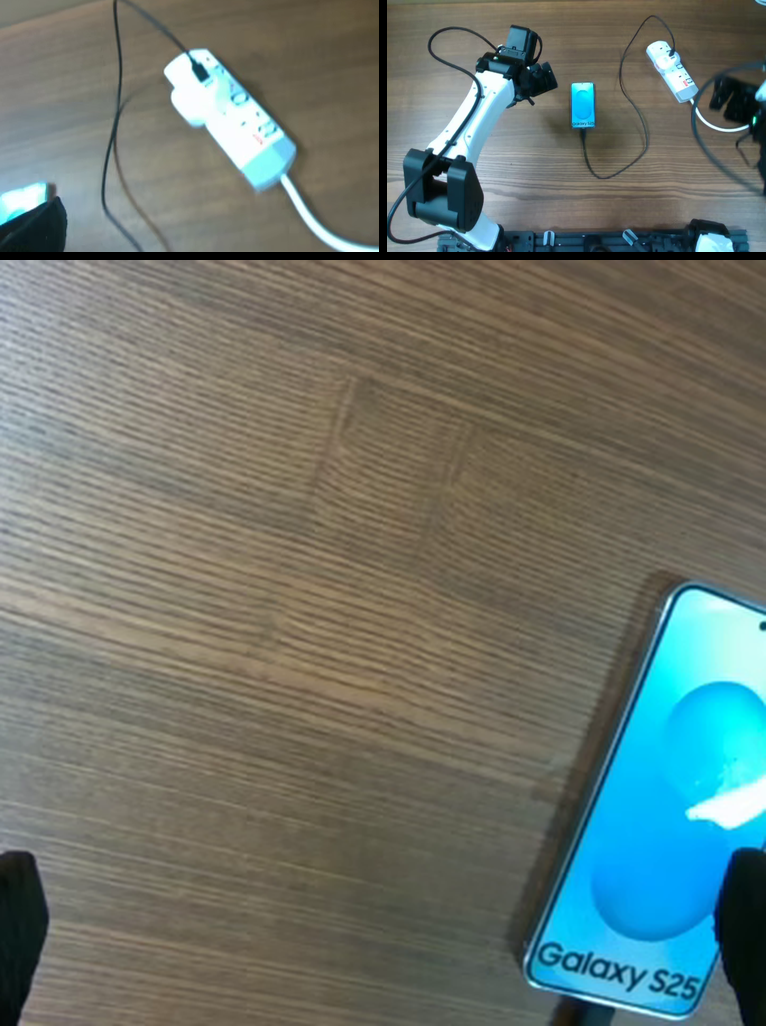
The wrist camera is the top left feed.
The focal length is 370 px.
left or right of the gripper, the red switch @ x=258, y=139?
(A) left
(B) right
B
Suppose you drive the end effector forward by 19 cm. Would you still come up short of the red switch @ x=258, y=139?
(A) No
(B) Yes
B
